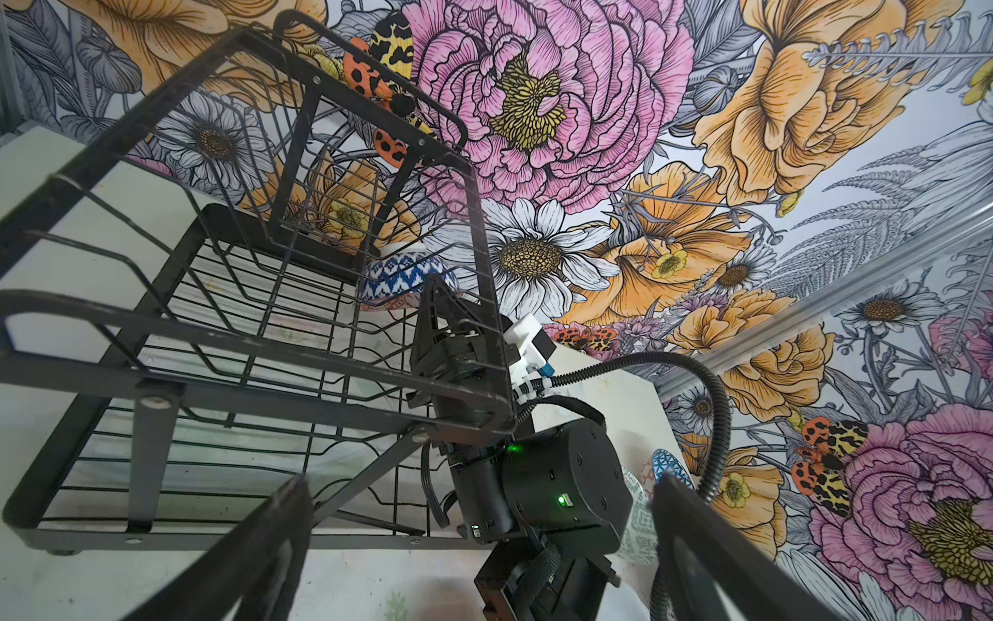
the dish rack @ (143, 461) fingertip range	15.2 cm
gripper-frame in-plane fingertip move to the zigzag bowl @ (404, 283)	left 7.9 cm, then down 5.1 cm
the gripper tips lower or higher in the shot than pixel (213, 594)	higher
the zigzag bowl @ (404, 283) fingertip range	26.4 cm
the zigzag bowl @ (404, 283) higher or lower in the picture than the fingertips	higher
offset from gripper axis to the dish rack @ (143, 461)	left 14.3 cm, then down 3.4 cm
